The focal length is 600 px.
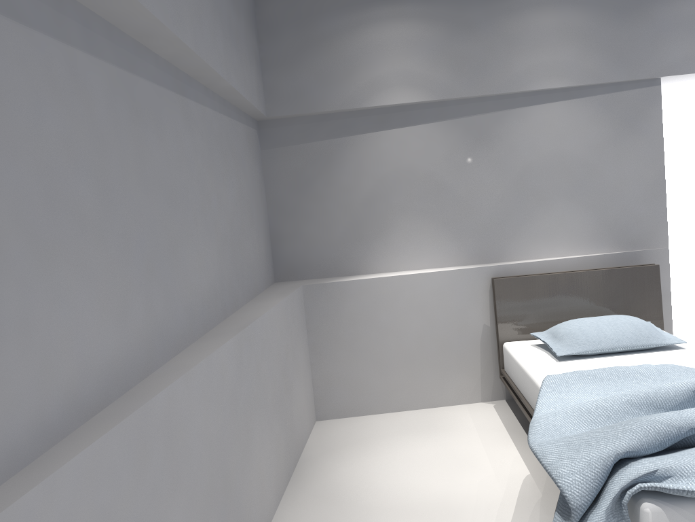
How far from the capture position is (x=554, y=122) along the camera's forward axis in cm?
394

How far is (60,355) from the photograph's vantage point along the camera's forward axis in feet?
4.63

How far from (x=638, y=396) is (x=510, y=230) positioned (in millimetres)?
1877

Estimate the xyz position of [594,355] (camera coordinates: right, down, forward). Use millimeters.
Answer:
(1371, 521, 3335)

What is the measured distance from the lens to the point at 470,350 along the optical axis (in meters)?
3.95

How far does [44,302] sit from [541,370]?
2.51 meters

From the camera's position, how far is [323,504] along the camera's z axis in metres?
2.82

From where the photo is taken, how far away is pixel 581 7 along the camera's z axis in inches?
150

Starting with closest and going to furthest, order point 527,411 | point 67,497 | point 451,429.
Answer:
point 67,497
point 527,411
point 451,429

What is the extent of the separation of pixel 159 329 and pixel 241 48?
1835 millimetres

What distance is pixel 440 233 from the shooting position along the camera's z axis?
13.3ft

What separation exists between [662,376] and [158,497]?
7.32ft

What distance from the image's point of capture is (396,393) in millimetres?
3951

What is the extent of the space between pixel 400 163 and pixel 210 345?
7.16 ft

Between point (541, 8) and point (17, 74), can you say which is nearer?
point (17, 74)

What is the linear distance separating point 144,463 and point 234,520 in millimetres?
785

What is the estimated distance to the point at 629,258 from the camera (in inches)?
156

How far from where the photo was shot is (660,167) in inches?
155

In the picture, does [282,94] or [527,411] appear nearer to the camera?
[527,411]

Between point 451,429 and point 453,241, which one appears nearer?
point 451,429

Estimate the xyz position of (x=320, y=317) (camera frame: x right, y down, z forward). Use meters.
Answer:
(-0.17, 0.37, 3.88)

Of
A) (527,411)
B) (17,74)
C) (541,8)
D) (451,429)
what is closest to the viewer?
(17,74)

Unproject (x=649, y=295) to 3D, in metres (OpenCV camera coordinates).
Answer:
(1.90, 0.22, 3.79)
